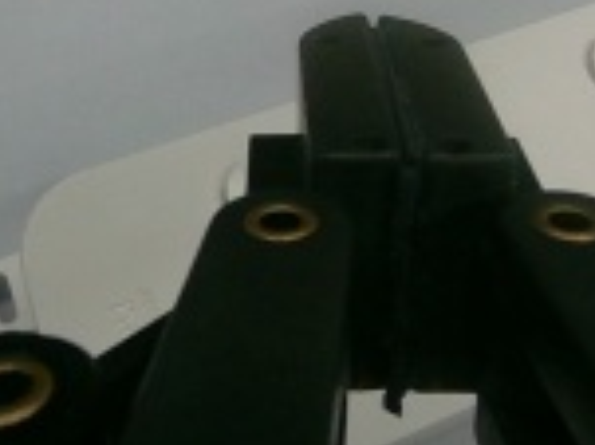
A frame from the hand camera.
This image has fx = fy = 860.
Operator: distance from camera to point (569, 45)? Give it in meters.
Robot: 0.183 meters
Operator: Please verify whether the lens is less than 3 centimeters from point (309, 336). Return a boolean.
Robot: false
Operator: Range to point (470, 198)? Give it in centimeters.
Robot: 8.2 centimeters
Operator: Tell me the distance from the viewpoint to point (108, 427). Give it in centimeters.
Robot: 6.4 centimeters
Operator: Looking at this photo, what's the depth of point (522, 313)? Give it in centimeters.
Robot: 7.4 centimeters
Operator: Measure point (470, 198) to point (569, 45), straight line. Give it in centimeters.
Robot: 11.5 centimeters
